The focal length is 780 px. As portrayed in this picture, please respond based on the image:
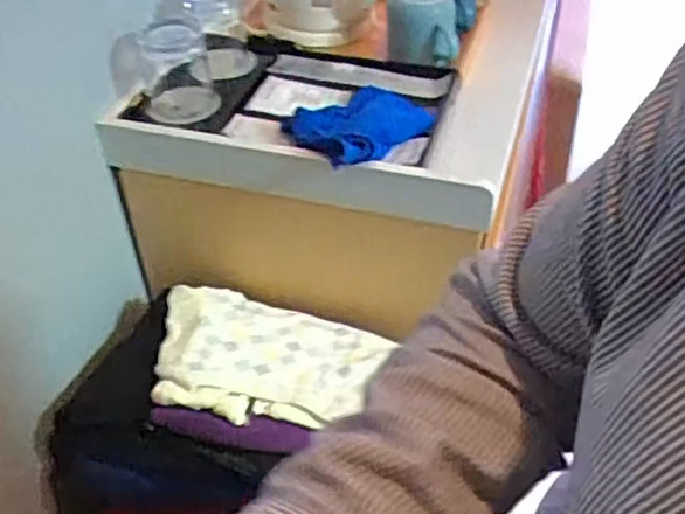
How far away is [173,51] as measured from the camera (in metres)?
0.730

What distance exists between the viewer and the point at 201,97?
30.95 inches

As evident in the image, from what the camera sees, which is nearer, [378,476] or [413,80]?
[378,476]

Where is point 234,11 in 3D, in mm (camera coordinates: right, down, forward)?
(-110, -251, 784)

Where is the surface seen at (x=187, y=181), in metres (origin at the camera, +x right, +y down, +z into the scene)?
(-0.153, -0.075, 0.769)

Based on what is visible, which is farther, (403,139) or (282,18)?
(282,18)

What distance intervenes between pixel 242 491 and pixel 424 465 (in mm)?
472

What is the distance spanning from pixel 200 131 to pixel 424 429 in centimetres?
49.9

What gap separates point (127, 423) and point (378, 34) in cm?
51.4

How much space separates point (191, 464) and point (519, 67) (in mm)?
774

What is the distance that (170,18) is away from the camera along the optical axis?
74.8 centimetres

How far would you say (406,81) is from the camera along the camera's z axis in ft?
2.671

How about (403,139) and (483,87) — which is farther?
(483,87)

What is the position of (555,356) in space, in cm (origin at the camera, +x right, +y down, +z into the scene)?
(8.9, 4.2, 32.5)

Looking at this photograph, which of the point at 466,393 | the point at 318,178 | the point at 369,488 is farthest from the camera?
the point at 318,178

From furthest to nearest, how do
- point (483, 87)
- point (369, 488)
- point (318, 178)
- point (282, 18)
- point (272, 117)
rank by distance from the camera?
point (483, 87) → point (282, 18) → point (272, 117) → point (318, 178) → point (369, 488)

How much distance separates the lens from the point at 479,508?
306 millimetres

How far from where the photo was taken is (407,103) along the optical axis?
78.5cm

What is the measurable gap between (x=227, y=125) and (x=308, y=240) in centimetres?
15.7

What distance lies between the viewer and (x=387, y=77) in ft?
2.687

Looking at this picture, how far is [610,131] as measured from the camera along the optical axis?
103.67 inches

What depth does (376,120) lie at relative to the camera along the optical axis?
0.746 meters

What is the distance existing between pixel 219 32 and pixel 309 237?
9.52 inches
